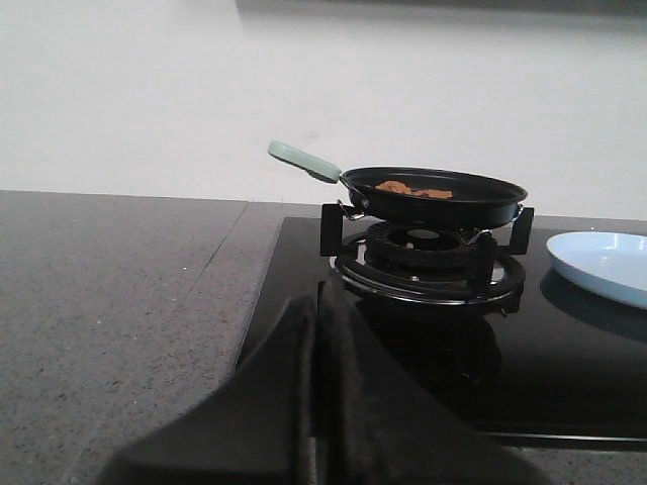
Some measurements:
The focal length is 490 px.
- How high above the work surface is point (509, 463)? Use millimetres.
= 133
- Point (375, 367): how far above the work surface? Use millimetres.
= 126
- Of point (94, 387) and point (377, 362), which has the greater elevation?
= point (377, 362)
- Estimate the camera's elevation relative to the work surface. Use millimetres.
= 174
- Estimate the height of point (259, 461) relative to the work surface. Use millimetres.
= 134
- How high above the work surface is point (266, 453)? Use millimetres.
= 134
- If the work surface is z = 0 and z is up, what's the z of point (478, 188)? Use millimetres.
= 76
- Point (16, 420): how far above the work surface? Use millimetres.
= 0
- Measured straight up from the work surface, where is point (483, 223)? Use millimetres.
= 70
